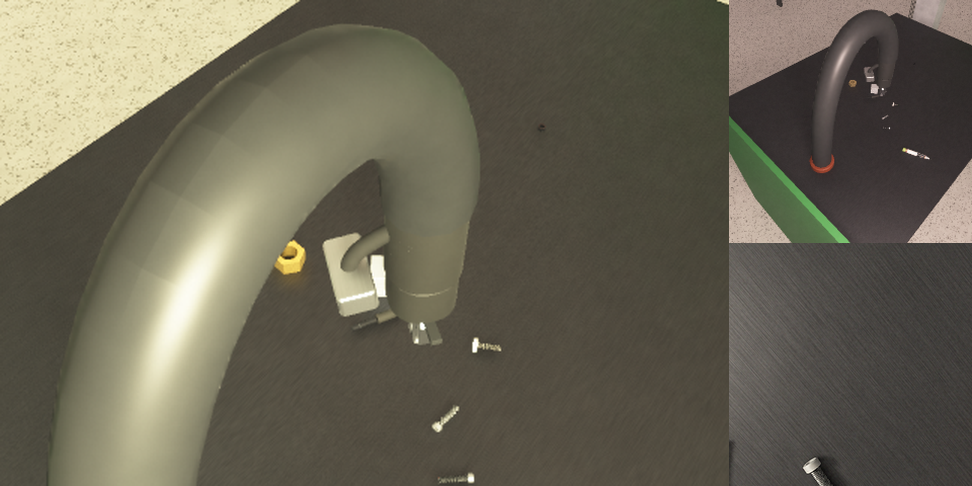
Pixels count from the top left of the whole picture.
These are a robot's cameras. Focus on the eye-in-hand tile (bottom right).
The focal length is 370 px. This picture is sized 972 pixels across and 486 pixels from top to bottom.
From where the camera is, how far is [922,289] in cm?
20.0

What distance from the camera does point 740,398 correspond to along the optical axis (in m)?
0.21

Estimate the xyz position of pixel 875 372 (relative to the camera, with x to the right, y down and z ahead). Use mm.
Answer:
(14, 4, 206)

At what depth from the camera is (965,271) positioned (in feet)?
0.65

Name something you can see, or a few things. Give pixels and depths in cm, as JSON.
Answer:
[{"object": "bolt", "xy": [824, 483], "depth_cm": 20.7}]

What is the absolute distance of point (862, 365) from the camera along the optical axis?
0.676ft

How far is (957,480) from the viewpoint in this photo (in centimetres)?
20.8

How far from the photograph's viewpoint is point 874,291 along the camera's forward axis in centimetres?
20.2

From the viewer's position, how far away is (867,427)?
209mm

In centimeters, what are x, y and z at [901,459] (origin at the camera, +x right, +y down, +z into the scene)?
(2.9, 5.4, 20.9)

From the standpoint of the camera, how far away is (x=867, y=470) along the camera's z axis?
0.21 m
